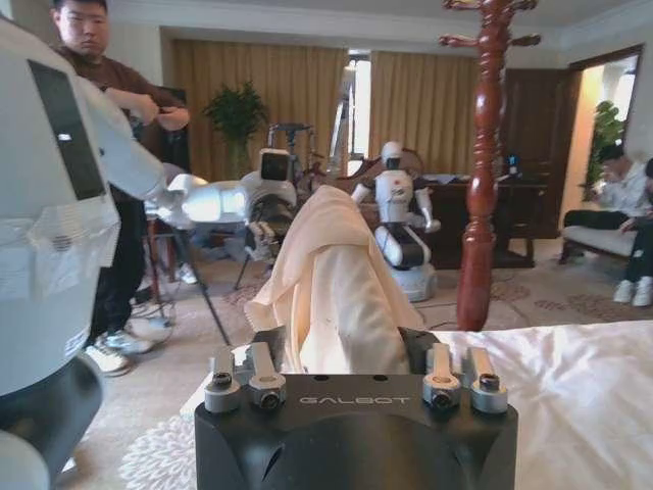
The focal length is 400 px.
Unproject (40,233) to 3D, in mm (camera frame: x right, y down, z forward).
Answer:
(-259, -14, 362)

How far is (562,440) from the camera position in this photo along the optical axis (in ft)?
2.070

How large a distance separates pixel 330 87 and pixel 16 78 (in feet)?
16.094

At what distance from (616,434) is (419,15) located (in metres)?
4.691

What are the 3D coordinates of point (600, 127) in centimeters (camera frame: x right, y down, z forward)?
(337.1, -146.9, 478.8)

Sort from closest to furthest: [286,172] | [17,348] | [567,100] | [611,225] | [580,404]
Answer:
[17,348]
[286,172]
[580,404]
[611,225]
[567,100]

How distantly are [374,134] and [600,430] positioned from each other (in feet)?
16.880

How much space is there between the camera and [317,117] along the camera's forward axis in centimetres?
493.0

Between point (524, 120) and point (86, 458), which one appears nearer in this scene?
point (86, 458)

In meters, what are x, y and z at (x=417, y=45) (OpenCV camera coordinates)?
(1.147, -2.438, 4.764)

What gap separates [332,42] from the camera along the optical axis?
4.635m

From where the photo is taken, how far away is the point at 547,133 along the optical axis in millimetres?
4835

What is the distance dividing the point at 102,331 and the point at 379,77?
15.278ft

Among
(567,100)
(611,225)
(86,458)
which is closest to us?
(86,458)

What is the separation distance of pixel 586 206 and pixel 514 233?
70.35 inches

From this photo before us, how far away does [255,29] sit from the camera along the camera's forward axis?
4265 millimetres

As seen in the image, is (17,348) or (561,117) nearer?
(17,348)

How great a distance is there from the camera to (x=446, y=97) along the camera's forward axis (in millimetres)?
5380

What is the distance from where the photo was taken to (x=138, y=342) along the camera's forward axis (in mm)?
2043

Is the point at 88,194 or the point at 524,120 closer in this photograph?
the point at 88,194

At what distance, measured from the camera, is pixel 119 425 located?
4.933 ft

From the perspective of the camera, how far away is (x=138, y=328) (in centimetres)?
229.0

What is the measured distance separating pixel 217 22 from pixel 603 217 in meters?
4.297
